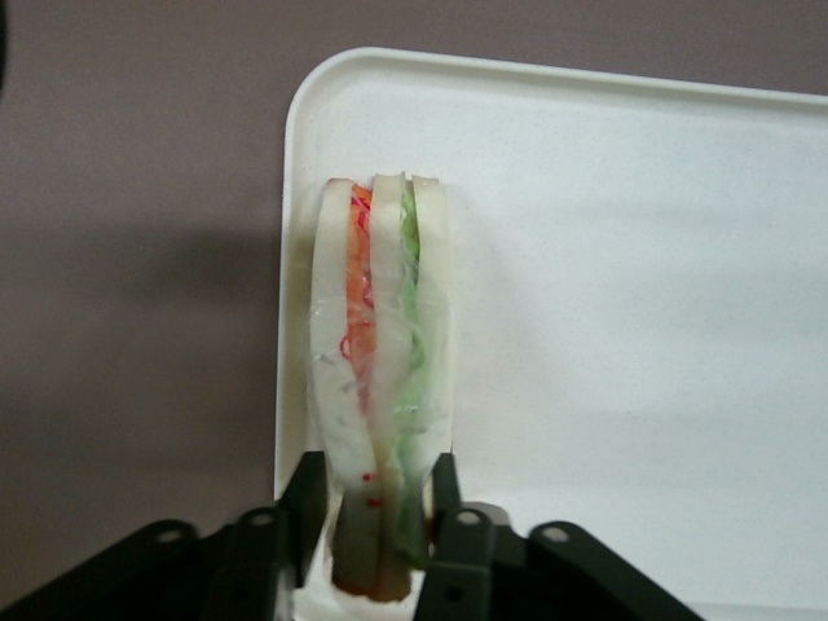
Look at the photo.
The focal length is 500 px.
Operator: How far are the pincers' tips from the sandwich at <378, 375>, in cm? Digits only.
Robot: 4
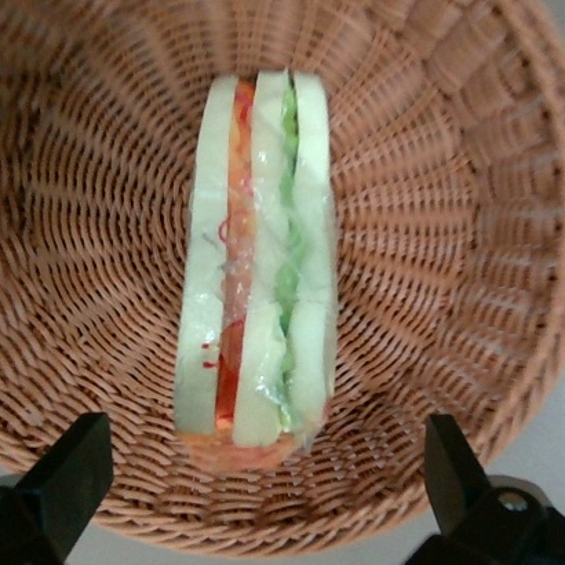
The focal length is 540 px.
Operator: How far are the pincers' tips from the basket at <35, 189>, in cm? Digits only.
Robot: 18
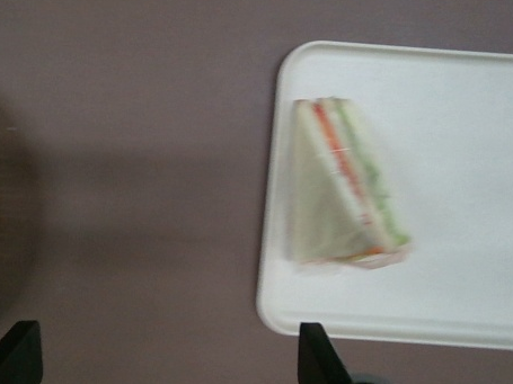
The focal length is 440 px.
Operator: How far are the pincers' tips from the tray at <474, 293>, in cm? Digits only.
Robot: 37
